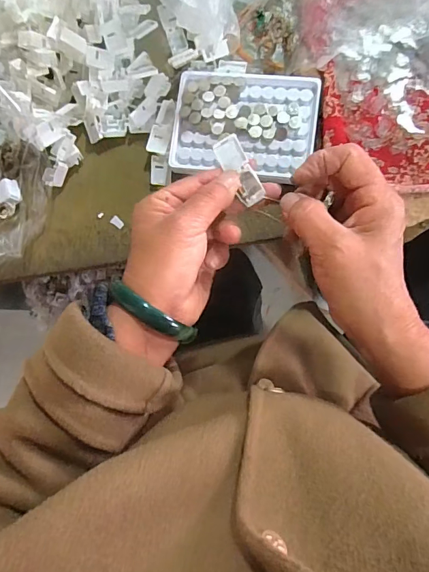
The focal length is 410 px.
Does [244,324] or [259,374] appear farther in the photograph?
[244,324]

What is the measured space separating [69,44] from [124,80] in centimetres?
5.5

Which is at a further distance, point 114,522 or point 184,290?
point 184,290

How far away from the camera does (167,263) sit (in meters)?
0.261

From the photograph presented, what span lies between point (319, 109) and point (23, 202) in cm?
29.7

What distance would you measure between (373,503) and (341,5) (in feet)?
1.321

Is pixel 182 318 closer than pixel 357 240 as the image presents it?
No

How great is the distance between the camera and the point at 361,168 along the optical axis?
0.255 m

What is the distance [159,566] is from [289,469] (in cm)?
8.1

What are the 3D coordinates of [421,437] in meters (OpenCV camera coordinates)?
(0.132, 0.096, 0.259)

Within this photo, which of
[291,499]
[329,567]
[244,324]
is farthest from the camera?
[244,324]

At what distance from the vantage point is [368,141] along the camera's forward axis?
0.365 metres

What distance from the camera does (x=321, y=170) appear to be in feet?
0.877

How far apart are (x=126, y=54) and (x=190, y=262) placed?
25.4cm

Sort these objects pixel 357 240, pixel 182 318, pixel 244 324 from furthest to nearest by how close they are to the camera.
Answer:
pixel 244 324, pixel 182 318, pixel 357 240

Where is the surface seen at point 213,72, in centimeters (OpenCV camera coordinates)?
(-0.1, -20.5, 39.2)

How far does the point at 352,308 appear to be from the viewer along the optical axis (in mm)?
257

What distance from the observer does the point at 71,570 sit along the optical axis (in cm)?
17.4

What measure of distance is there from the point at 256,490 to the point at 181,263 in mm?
138

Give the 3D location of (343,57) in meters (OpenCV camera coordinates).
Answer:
(0.117, -0.207, 0.370)

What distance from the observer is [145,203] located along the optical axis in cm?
29.1

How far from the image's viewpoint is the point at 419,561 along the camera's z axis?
177 mm

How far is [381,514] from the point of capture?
19.5 cm
